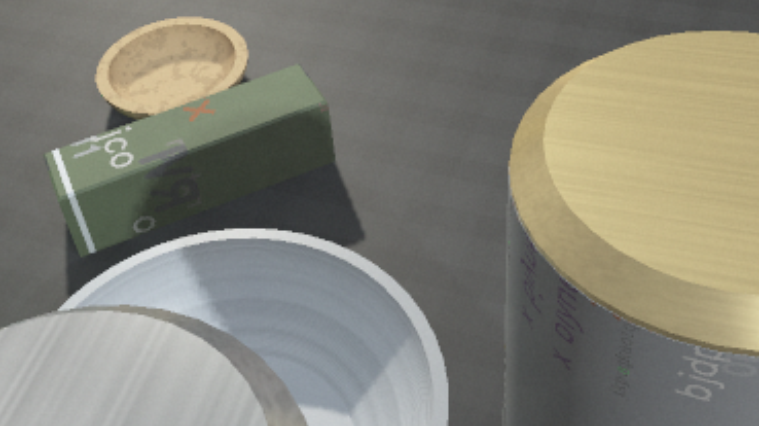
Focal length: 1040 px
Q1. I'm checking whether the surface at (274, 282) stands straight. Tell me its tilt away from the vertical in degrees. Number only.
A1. 36

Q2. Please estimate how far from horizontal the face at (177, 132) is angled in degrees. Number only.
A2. 0

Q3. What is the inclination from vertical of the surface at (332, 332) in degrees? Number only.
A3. 44

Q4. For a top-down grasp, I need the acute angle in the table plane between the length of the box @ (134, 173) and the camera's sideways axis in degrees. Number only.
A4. 26

